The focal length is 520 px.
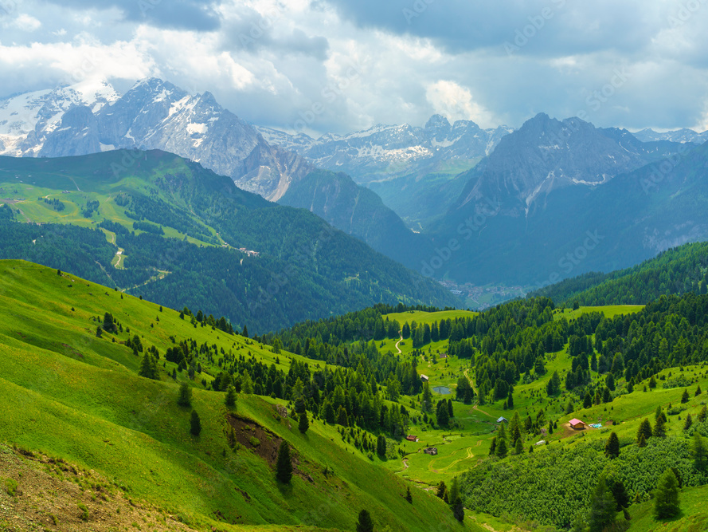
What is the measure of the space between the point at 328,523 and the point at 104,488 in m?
34.9

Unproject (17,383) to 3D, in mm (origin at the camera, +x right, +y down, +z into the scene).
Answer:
(-46617, 16197, 73429)

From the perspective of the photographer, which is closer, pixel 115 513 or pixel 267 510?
pixel 115 513

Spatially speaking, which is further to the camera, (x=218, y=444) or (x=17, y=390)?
(x=218, y=444)

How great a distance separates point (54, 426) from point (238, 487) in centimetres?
2578

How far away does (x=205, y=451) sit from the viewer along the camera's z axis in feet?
255

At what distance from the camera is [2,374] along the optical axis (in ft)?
244

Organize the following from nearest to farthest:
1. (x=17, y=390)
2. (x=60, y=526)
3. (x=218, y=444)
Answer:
(x=60, y=526) → (x=17, y=390) → (x=218, y=444)

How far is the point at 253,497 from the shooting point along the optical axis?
246ft

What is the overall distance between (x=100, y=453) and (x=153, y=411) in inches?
704

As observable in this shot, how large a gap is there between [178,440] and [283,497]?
17701 mm

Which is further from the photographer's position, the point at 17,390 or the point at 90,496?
the point at 17,390

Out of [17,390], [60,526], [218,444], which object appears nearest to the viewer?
[60,526]

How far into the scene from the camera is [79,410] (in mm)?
73097

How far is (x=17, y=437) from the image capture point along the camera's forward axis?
5775 centimetres

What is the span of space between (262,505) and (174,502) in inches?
641

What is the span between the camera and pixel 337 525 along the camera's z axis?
79.3 metres

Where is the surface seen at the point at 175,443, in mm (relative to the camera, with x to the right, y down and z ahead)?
(-26087, 25967, 76936)

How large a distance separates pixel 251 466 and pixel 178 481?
46.8ft

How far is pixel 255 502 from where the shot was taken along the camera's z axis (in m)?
74.1

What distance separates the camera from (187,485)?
67948 mm

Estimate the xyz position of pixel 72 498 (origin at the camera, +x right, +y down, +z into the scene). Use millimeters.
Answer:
(-27570, 22799, 51806)

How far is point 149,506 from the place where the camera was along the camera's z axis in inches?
2290
